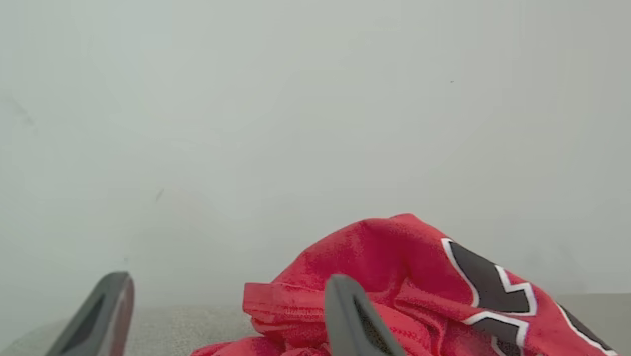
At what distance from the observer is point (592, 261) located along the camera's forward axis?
101.5 cm

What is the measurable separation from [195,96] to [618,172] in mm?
753

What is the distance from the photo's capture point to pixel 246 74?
57.2cm

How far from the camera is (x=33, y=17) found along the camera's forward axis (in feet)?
1.50

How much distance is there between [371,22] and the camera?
61.7 cm

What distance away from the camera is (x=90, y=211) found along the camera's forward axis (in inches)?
21.33

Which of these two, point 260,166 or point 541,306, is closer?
point 541,306

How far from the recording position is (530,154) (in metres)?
0.82

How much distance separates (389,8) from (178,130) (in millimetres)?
282

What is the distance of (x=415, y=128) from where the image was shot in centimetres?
70.2

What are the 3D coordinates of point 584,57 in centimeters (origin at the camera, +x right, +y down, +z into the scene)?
(37.5, -16.5, 78.3)

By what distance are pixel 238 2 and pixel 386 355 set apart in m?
0.51

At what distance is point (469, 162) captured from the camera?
76.7 cm

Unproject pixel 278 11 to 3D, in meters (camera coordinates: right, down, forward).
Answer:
(-0.043, -0.179, 0.564)

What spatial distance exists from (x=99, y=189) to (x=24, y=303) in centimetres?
17.9

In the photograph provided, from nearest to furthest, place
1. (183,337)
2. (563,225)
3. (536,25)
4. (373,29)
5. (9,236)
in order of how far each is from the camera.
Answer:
(183,337)
(9,236)
(373,29)
(536,25)
(563,225)

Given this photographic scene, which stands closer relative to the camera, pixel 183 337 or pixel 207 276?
pixel 183 337

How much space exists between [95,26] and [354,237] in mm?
380

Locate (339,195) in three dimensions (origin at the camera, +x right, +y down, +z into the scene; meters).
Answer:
(0.030, 0.024, 0.690)

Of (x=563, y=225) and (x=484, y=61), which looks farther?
(x=563, y=225)

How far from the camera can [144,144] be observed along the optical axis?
0.55 m

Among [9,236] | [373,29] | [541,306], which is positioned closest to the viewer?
[541,306]

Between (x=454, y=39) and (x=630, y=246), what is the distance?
2.160 feet
